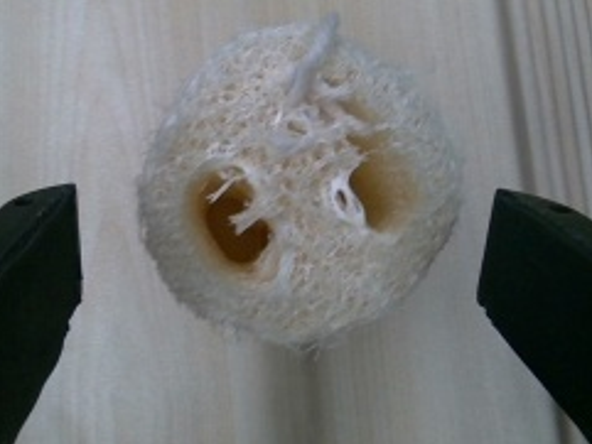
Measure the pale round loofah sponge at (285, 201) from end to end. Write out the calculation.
Real size ≈ 6.0 cm
Opposite edges: (194, 312), (395, 70)
Apparent size = √((395 - 194)² + (312 - 70)²) = 315 px
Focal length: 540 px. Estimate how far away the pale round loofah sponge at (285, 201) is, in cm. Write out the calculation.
Distance = focal length · real size / apparent size = 540 · 6.0 / 315 = 10.3 cm
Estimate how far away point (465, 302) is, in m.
0.172
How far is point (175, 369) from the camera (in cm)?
17.9
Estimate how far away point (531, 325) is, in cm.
8.5
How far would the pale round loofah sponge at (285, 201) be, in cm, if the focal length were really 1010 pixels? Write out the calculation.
Distance = focal length · real size / apparent size = 1010 · 6.0 / 315 = 19.2 cm
